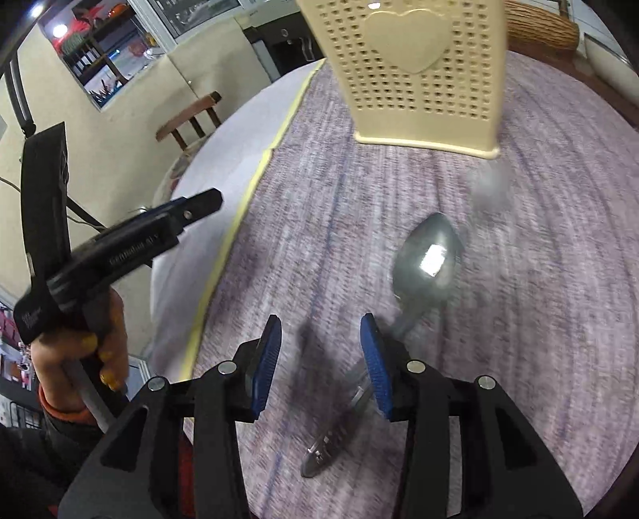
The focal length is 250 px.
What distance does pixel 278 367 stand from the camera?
0.132m

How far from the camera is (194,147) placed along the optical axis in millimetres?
660

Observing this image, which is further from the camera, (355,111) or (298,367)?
(355,111)

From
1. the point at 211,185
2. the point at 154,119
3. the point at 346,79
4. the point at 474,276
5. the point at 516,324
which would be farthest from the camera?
the point at 154,119

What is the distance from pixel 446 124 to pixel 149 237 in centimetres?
21.1

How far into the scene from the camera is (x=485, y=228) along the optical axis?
12.9cm

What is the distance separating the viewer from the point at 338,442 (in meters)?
0.100

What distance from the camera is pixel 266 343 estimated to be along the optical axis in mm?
93

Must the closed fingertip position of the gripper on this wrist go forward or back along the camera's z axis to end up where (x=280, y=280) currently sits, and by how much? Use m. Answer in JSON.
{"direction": "forward", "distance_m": 0.033}

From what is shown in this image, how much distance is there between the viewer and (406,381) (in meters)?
0.068

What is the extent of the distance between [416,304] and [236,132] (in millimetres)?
344

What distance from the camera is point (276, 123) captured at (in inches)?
11.29

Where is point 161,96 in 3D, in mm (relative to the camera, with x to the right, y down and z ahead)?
(-558, -572, 589)

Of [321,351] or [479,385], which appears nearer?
[479,385]

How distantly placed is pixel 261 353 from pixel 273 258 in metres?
0.095

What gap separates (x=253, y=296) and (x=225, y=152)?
9.19 inches

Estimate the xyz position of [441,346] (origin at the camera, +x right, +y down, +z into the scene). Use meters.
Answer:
(0.062, 0.045, 0.109)

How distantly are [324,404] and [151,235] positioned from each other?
0.127 meters

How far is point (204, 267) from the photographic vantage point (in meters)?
0.196

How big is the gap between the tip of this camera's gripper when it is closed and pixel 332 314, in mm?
12

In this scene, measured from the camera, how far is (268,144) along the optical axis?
263mm

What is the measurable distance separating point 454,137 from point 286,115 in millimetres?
227

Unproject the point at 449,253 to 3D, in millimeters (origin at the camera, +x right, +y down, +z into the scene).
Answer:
(75, -3, 129)

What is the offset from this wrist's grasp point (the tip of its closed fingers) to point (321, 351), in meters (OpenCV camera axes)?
(0.000, 0.015, 0.001)

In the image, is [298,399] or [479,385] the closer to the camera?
[479,385]

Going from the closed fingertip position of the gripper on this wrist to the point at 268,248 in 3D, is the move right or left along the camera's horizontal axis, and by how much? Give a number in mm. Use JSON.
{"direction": "left", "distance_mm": 39}

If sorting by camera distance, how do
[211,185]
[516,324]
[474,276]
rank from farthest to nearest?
[211,185] → [474,276] → [516,324]
